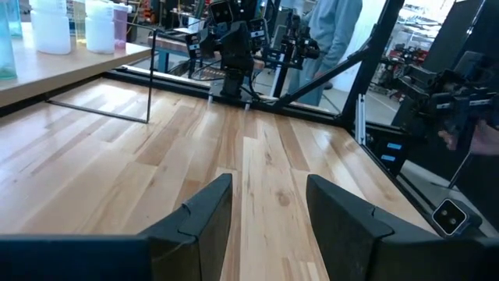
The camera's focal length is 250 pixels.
Estimate how far from the lens the pink bottle at [120, 37] is.
(1) 181 mm
(2) 85 mm
(3) 39 mm
(4) 388 mm
4
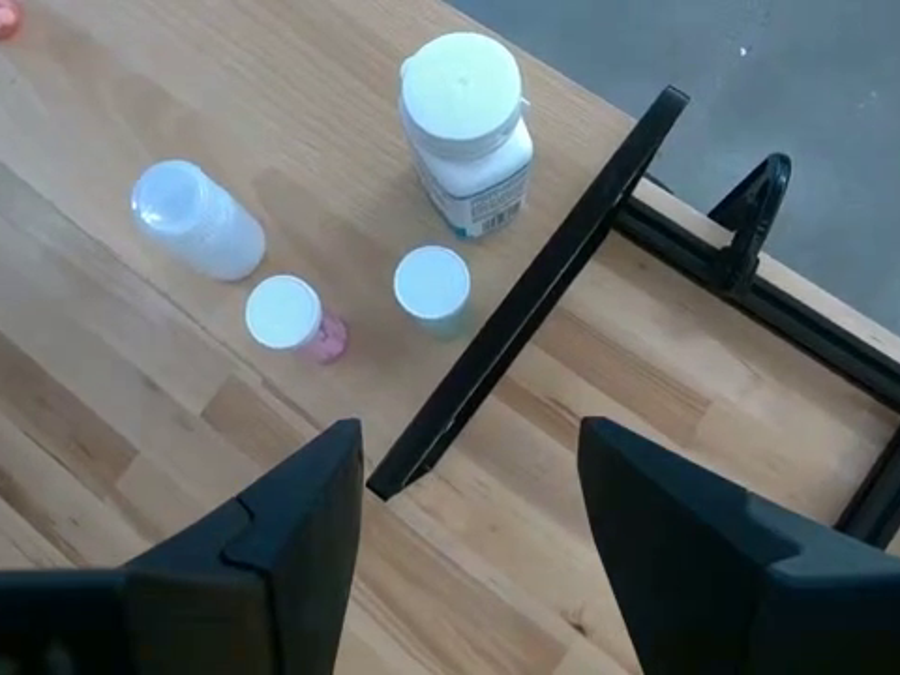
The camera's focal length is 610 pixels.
Estimate how far from the lens the white jar at [462, 83] is.
(1) 398 mm
(2) 198 mm
2
